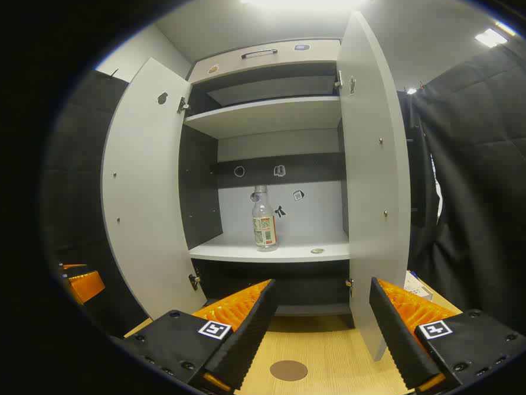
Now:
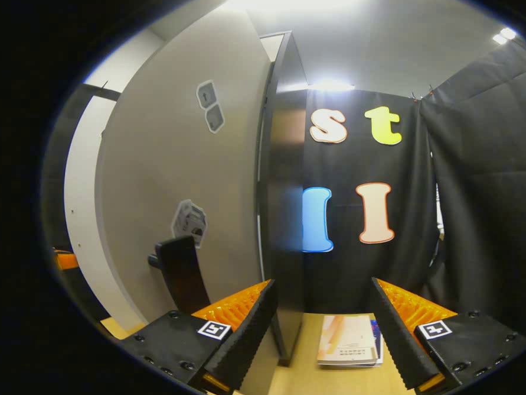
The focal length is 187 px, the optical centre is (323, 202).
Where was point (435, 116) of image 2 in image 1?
[426, 105]
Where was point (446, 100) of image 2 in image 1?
[434, 93]
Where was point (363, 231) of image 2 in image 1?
hidden
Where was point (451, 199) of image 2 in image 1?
[445, 169]
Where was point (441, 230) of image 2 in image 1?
[439, 196]
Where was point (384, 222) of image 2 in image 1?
hidden
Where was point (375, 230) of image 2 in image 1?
hidden
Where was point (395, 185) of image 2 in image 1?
hidden
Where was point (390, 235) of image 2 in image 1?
hidden
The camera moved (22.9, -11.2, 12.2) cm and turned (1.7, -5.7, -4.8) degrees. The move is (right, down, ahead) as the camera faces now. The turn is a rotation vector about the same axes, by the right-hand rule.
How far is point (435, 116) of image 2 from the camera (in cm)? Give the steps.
Same point in image 1: (426, 105)
Lens distortion: too large to triangulate
Estimated depth ≈ 76.9 cm
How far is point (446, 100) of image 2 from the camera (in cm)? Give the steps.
Same point in image 1: (434, 93)
Lens distortion: too large to triangulate
Estimated depth ≈ 65.5 cm
